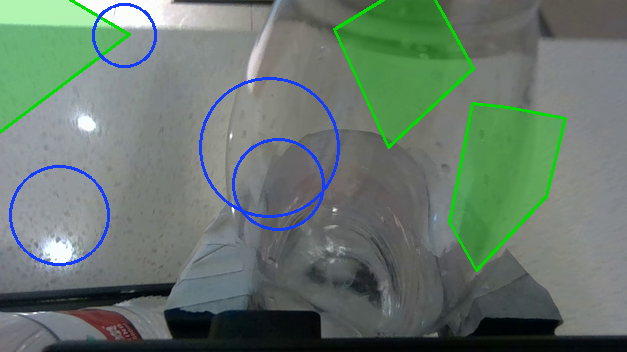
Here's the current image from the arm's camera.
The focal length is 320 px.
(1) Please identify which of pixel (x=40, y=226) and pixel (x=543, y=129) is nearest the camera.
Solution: pixel (x=40, y=226)
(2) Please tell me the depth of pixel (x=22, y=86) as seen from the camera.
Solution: 23.3 centimeters
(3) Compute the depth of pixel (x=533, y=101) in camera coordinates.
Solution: 29.8 centimeters
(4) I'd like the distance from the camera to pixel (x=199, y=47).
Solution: 27.6 centimeters
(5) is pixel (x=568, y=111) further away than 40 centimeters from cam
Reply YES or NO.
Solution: NO
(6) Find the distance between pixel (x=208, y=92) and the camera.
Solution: 26.3 centimeters
